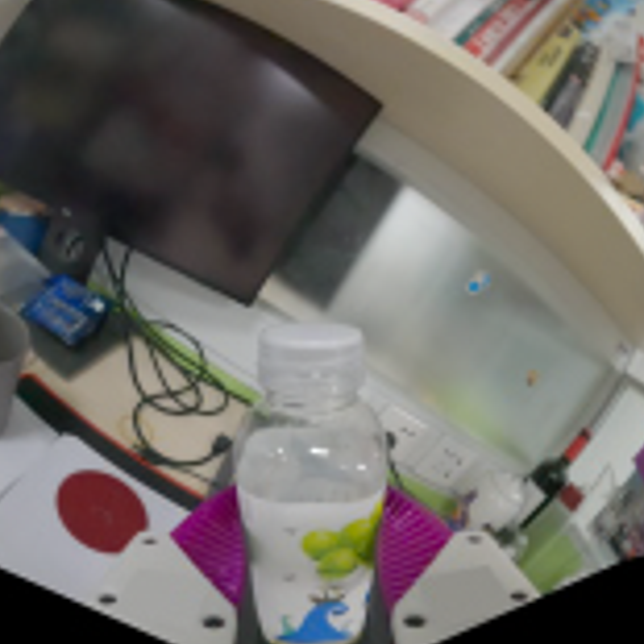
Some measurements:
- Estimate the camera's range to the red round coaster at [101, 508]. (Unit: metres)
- 0.238 m
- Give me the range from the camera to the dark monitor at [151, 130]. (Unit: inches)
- 13.8 in
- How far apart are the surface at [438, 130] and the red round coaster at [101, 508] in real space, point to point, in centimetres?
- 52.9 cm
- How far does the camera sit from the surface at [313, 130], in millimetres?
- 394 mm
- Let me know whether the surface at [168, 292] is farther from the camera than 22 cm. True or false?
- true
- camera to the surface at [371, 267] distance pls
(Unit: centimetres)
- 52.8 cm
